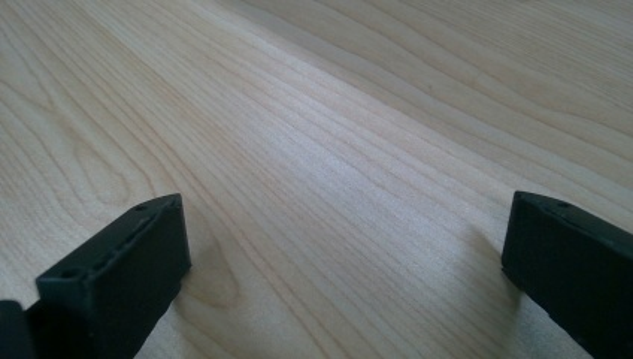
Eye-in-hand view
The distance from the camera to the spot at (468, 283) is 9 centimeters.
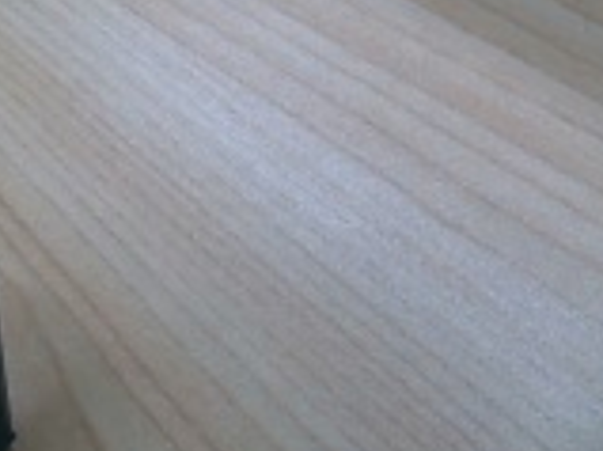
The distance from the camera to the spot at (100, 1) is 13 centimeters.
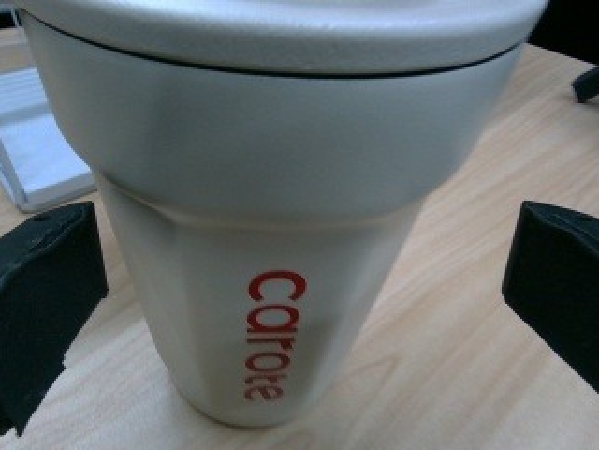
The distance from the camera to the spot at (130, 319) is 17 centimeters.
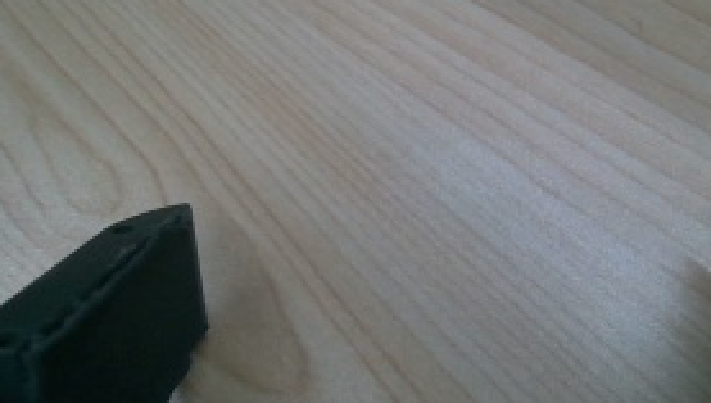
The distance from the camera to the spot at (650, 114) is 11 centimeters.
